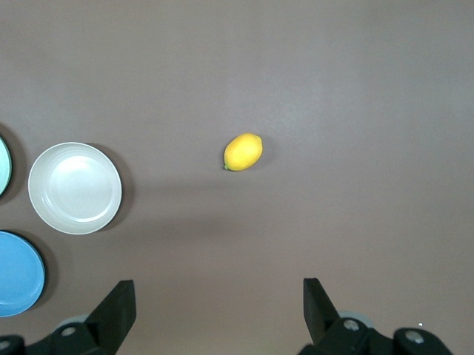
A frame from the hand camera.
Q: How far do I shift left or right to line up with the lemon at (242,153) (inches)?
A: Measured sideways from the fingers, the position of the lemon at (242,153) is 0.9 in right.
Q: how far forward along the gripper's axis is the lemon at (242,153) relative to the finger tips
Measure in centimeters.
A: The forward distance from the fingertips along the approach axis to the lemon at (242,153) is 40.0 cm.
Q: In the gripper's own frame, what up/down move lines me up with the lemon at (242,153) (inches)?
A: The TCP, moving up or down in the end effector's frame to center on the lemon at (242,153), needs to go 2.5 in up.
